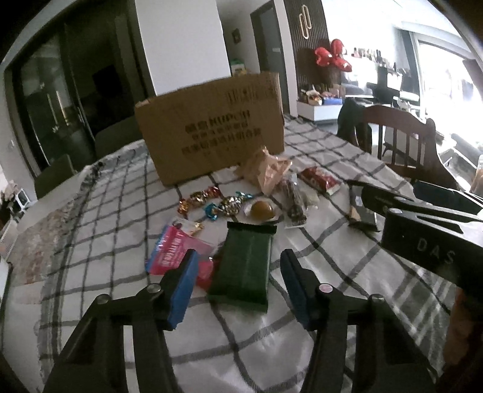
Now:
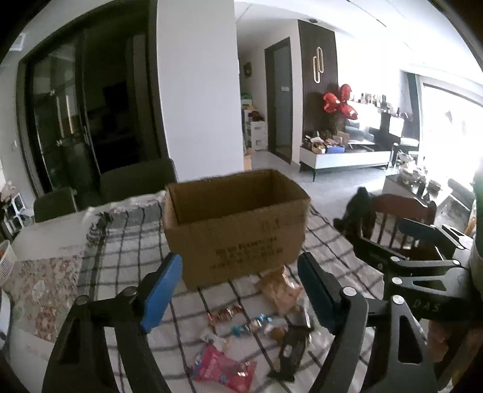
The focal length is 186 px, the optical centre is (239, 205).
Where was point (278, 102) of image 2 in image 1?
[270, 62]
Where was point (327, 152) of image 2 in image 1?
[324, 103]
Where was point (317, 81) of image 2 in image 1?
[306, 36]
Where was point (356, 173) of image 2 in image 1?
hidden
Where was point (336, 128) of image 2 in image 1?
[332, 81]
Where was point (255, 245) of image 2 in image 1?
[227, 120]
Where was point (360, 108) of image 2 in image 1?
[354, 61]
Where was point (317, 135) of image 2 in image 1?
[312, 88]
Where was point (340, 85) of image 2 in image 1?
[331, 40]
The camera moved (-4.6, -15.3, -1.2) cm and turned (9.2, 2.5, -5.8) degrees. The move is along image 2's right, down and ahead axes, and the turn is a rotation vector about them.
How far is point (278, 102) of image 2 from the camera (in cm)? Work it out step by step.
In image 1: (270, 62)
Lens distortion: too large to triangulate
Estimated depth: about 292.2 cm
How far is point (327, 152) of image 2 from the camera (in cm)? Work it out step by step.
In image 1: (324, 103)
Lens distortion: too large to triangulate
Estimated depth: about 213.6 cm
